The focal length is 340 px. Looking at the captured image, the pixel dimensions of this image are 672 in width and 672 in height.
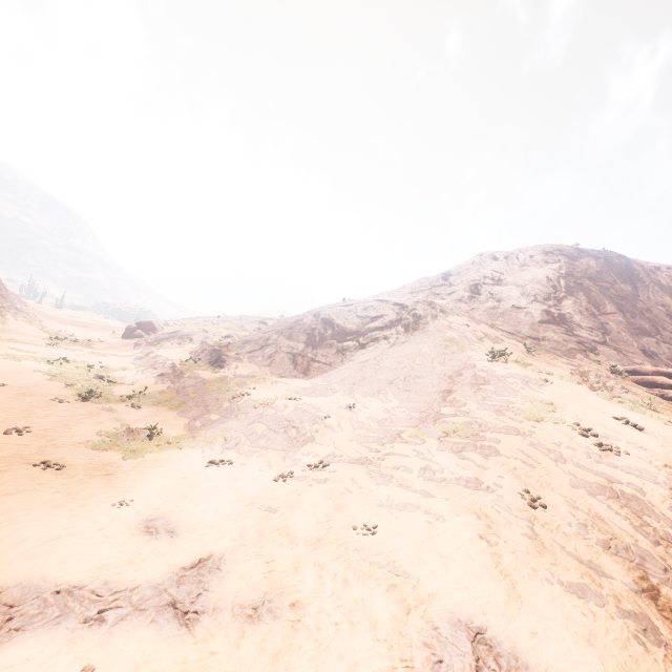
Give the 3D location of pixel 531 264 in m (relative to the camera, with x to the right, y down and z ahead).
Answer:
(19.89, -7.30, 34.12)

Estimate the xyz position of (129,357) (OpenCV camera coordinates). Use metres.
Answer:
(-17.40, 1.82, 28.34)

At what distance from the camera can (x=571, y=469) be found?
8102 millimetres

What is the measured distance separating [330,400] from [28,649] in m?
11.2

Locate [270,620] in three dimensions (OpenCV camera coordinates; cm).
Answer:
(-86, 373, 442)

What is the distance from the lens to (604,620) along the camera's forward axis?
4680 millimetres

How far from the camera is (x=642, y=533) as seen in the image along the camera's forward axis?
637 centimetres

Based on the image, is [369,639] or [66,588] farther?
[66,588]

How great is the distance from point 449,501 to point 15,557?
7.75 m

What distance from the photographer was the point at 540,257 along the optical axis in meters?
35.0

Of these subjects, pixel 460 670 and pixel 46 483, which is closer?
pixel 460 670

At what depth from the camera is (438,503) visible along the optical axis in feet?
23.1

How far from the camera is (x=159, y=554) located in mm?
5734

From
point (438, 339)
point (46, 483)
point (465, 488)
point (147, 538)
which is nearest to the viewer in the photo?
point (147, 538)

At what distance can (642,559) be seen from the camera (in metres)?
5.82

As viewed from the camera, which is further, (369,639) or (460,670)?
(369,639)

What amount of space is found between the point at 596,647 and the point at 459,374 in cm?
1139

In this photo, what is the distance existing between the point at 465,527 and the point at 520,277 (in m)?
31.1

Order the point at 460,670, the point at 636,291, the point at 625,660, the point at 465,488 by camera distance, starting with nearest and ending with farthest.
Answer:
the point at 460,670 < the point at 625,660 < the point at 465,488 < the point at 636,291

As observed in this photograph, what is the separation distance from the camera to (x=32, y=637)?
407 cm

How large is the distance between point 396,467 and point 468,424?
11.3 feet

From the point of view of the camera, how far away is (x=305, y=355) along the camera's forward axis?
2452cm

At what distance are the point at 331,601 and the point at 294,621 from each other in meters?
0.58
